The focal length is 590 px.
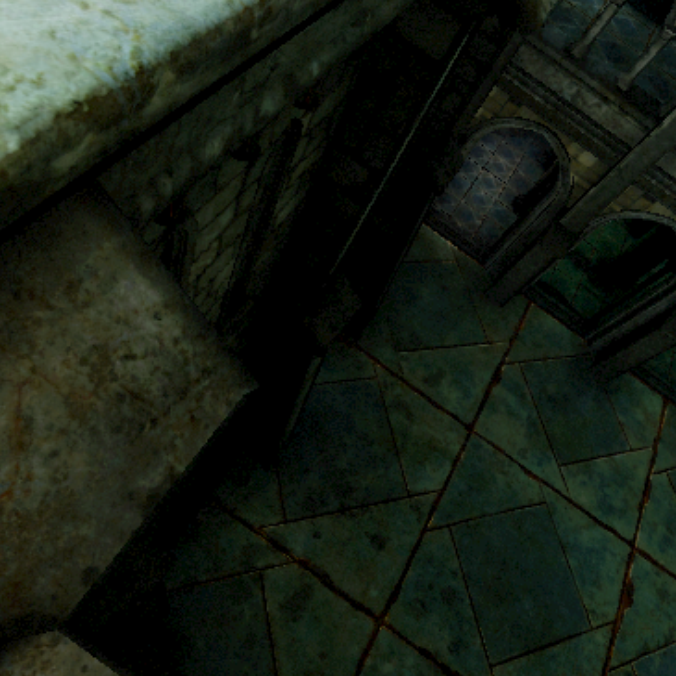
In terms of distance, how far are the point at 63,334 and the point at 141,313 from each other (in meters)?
0.17

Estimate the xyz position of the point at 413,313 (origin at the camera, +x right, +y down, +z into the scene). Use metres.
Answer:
(1.81, -0.62, 13.62)

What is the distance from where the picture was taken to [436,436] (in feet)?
41.3

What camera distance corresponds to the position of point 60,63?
105cm

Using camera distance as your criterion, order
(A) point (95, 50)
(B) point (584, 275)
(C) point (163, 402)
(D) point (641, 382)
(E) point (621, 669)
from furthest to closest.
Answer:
(B) point (584, 275) > (D) point (641, 382) > (E) point (621, 669) > (C) point (163, 402) > (A) point (95, 50)

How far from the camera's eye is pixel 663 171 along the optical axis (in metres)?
10.0

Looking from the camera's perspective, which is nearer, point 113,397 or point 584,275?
point 113,397

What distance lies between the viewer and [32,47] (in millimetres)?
1052

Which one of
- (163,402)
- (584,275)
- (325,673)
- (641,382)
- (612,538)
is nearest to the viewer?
(163,402)

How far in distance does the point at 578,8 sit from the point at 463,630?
13.0m

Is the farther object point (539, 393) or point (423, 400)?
point (539, 393)

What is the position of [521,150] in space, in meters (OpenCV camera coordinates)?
(5.74, -5.84, 17.32)

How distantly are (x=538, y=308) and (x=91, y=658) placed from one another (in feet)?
47.9

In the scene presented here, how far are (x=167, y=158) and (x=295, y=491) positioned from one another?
33.3ft

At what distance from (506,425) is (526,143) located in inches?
370

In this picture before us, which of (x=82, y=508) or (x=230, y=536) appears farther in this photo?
(x=230, y=536)

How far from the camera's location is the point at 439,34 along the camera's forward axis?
3.32m

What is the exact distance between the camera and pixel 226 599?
10.5 metres

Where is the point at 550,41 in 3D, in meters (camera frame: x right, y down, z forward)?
(3.73, -5.17, 9.39)

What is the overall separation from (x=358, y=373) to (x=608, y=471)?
243 inches

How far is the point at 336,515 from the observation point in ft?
37.5

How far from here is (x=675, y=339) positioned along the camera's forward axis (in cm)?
1202

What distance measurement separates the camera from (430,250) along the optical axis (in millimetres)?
14491
